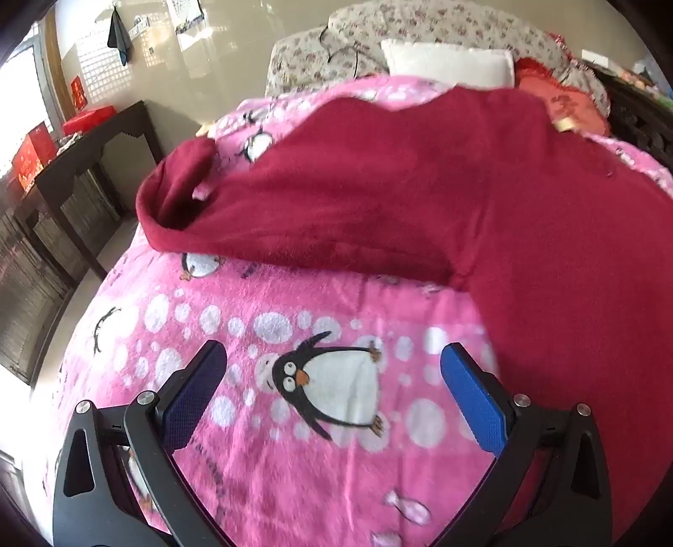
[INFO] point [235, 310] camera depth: 12.2 cm
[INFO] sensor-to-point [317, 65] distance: 60.8 cm
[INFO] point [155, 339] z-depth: 11.2 cm
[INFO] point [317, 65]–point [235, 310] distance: 82.2 cm
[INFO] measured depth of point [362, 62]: 58.0 cm
